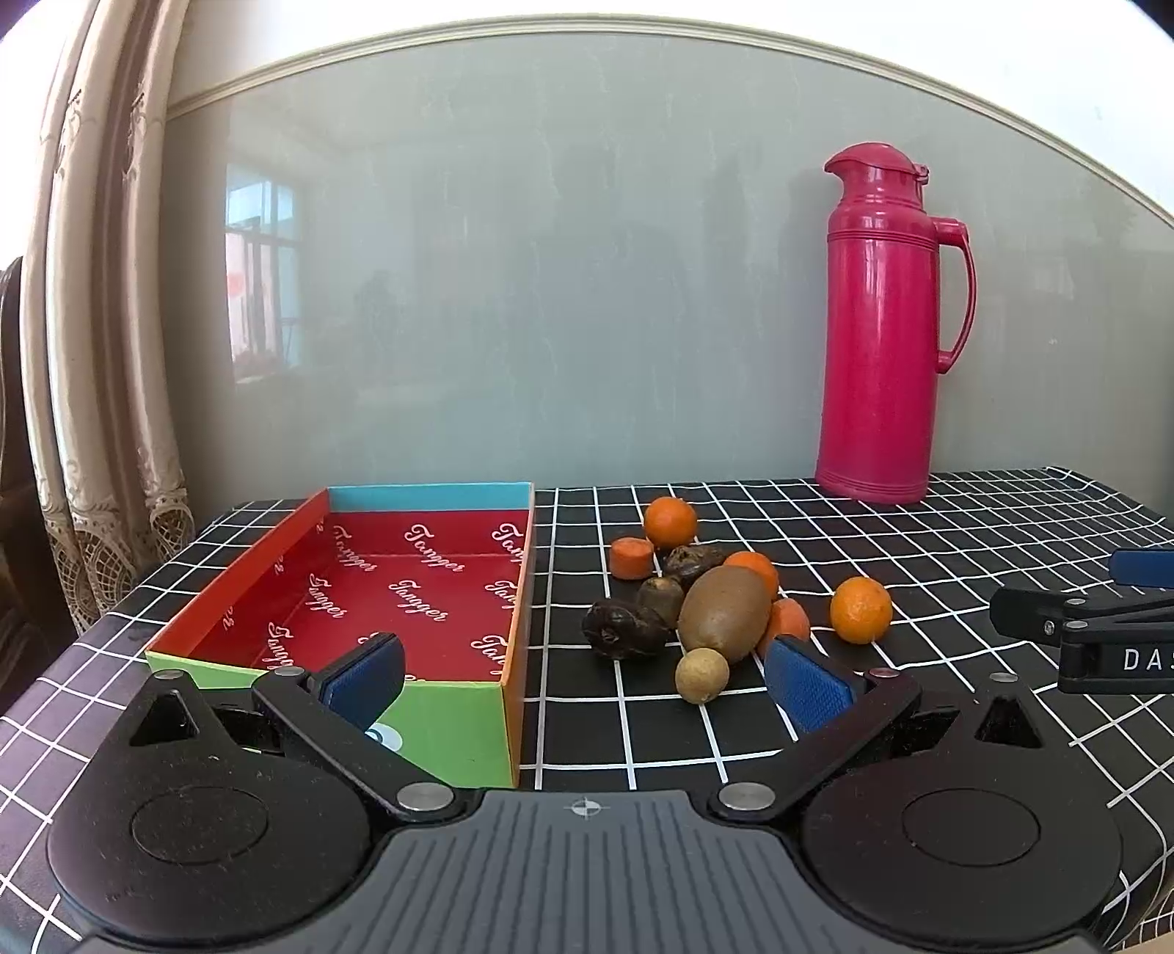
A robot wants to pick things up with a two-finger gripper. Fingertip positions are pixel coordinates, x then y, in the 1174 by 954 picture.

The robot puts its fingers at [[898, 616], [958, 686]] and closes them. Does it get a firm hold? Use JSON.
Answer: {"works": false, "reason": "misses"}

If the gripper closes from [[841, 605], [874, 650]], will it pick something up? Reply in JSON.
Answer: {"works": true}

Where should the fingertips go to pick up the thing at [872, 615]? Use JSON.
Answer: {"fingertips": [[812, 616], [903, 630]]}

